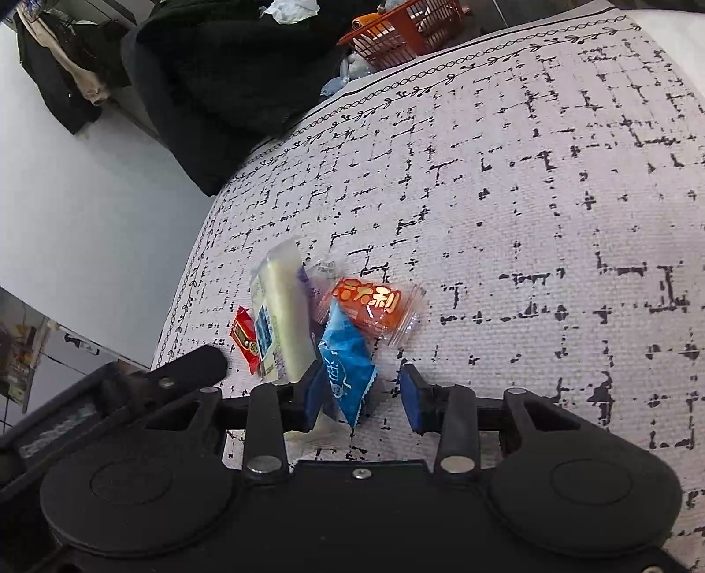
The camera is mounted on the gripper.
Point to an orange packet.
(375,304)

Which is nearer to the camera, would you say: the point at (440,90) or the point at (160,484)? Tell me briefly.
The point at (160,484), it seems.

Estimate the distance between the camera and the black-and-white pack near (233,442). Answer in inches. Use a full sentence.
I'd need a view that shows the black-and-white pack, and this one doesn't.

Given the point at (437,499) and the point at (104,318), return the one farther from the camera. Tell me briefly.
The point at (104,318) is further away.

